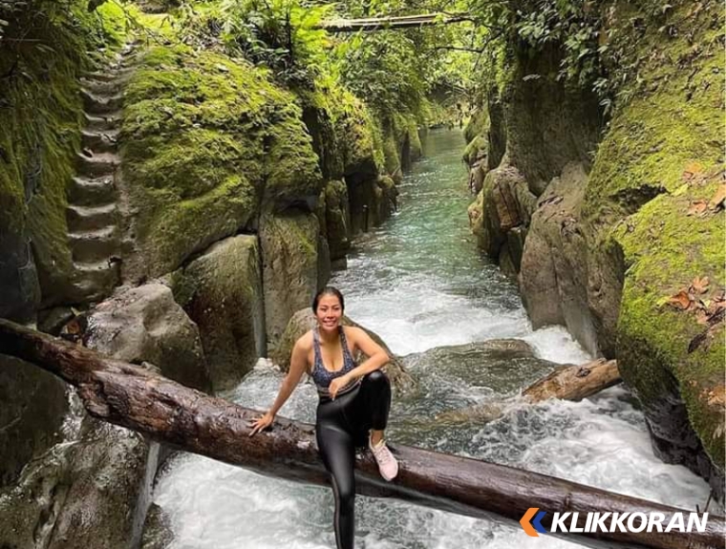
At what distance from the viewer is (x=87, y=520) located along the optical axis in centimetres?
419

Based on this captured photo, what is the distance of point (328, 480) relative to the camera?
3.74 meters

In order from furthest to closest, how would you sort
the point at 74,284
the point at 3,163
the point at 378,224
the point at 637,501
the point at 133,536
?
the point at 378,224
the point at 74,284
the point at 3,163
the point at 133,536
the point at 637,501

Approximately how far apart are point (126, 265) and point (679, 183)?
6053 millimetres

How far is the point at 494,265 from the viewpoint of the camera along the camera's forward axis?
13.5m

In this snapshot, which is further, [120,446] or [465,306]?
[465,306]

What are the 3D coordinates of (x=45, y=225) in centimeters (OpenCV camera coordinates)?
(-346, -53, 627)

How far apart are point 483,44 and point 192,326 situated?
8362mm

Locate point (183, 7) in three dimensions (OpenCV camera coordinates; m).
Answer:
(-2.99, -4.46, 9.60)

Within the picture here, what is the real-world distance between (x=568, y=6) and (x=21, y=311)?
7.34 meters

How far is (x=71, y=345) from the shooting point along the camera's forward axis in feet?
15.3

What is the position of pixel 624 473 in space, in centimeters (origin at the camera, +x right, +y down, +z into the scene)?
(233, 177, 513)

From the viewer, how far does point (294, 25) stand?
37.7 ft

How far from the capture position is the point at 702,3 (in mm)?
5535

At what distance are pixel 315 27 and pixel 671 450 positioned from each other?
405 inches

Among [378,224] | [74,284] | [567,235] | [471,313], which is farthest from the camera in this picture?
[378,224]

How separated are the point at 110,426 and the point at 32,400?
786 millimetres

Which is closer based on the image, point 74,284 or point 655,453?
point 655,453

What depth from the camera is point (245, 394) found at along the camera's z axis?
7.39m

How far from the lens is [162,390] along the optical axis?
4.13m

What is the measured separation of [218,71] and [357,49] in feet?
16.3

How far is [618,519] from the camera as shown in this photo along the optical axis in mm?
3008
